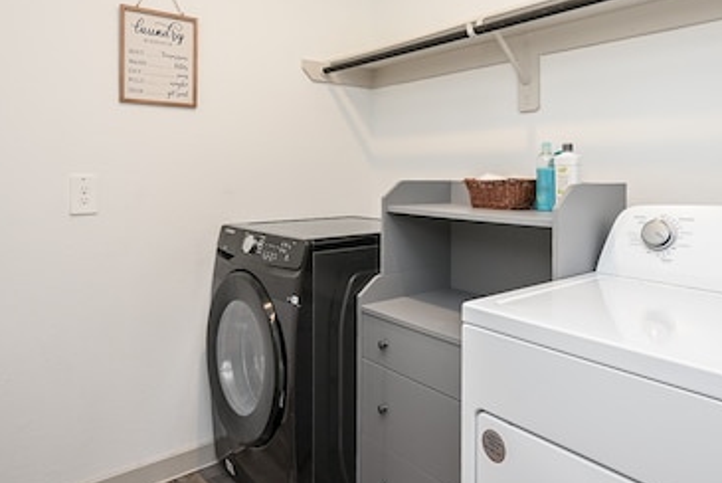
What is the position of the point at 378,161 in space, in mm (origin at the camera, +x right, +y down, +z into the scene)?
(98, -417, 2590)

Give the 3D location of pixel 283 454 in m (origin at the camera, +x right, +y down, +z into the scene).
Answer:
(-0.24, 0.67, 1.81)

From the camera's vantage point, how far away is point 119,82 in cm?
189

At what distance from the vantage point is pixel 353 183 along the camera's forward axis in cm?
257

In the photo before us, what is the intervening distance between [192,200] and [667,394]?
5.85 ft

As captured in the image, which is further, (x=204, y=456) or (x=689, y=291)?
(x=204, y=456)

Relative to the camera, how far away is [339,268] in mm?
1770

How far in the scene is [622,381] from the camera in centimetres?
83

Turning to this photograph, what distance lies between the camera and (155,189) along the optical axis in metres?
2.02

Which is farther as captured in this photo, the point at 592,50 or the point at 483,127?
the point at 483,127

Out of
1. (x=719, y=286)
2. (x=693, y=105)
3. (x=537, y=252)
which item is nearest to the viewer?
(x=719, y=286)

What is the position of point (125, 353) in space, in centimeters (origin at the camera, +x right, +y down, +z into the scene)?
(-86, 39, 206)

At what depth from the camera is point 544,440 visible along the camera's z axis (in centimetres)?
96

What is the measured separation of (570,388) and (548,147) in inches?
33.0

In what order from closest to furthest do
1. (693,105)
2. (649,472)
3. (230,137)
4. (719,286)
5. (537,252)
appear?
(649,472)
(719,286)
(693,105)
(537,252)
(230,137)

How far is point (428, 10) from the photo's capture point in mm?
2235

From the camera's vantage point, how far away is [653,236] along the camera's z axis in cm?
127

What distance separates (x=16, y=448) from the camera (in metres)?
1.90

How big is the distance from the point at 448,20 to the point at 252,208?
3.86 ft

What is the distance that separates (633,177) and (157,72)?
5.66ft

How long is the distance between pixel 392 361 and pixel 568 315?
763 mm

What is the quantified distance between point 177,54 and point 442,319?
55.1 inches

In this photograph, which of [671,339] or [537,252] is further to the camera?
[537,252]
